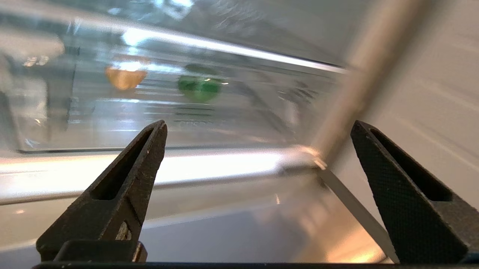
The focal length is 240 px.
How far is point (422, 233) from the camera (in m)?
0.07
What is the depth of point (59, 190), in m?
0.31
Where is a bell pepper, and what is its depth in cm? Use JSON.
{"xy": [198, 87], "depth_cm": 33.6}
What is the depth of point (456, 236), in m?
0.06
